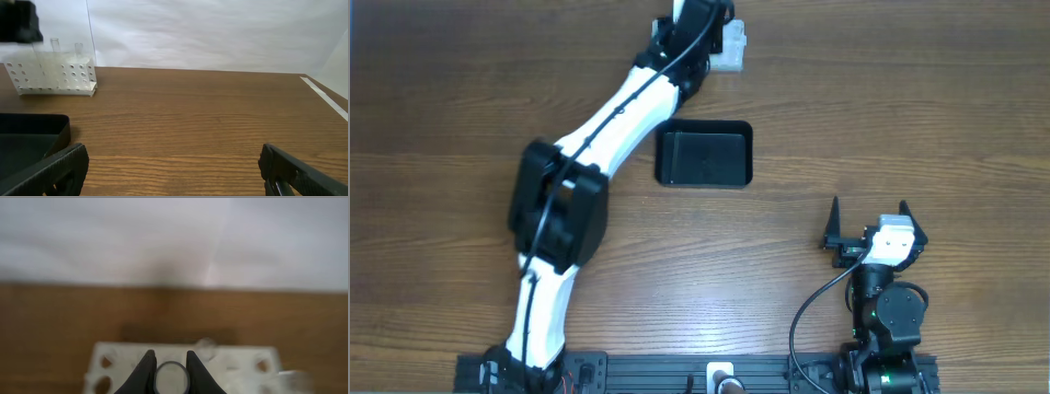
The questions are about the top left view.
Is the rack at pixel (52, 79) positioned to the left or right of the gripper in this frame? Left
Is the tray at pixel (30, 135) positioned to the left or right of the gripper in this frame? Left
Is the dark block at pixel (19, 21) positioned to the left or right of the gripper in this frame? Left
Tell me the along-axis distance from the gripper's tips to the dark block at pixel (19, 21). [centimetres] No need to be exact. 22cm
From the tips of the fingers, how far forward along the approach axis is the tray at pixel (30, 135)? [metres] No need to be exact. 0.15m
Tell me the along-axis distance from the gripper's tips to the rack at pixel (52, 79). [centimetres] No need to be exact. 30cm
